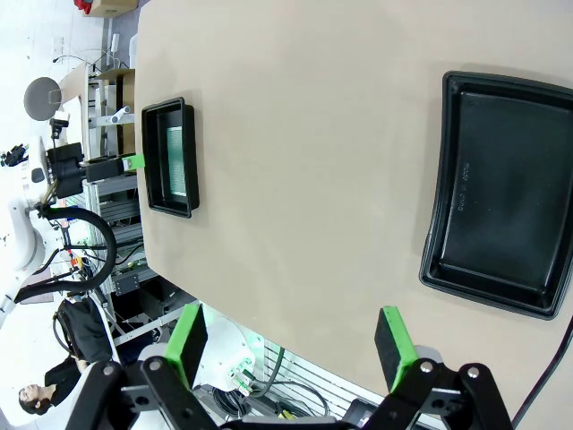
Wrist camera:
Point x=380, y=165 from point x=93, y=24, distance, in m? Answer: 3.34 meters
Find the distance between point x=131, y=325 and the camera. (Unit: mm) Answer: 2274 millimeters
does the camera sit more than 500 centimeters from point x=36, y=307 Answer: no
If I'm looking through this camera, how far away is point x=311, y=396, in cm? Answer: 66 centimeters
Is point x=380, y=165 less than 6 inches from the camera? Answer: no
